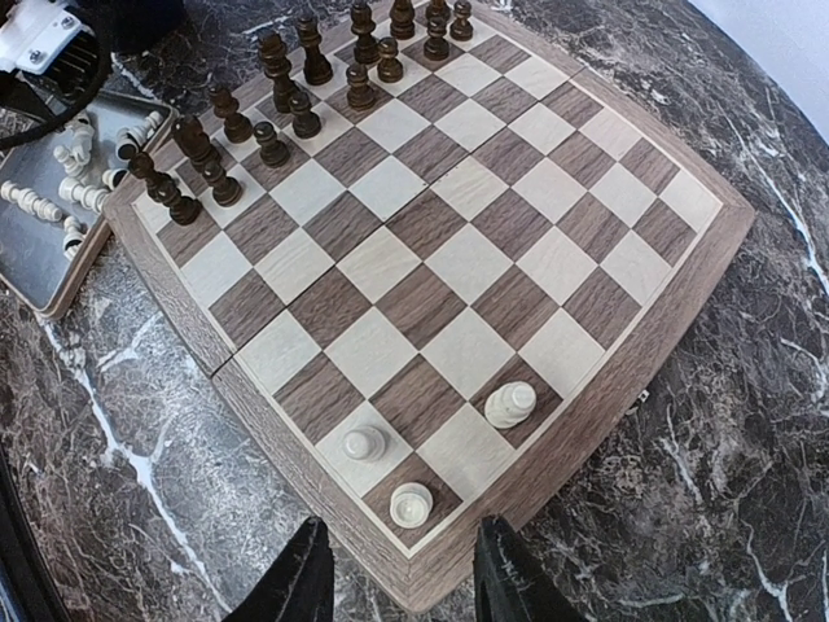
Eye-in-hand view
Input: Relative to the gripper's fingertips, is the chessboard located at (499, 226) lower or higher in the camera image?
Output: The chessboard located at (499, 226) is higher in the camera image.
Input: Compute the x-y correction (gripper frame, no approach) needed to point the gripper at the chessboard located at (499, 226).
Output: Move the gripper 46 mm to the right and 34 mm up.
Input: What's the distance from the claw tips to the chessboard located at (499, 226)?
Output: Close to 156 mm.
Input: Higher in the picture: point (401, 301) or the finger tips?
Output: Point (401, 301) is higher in the picture.
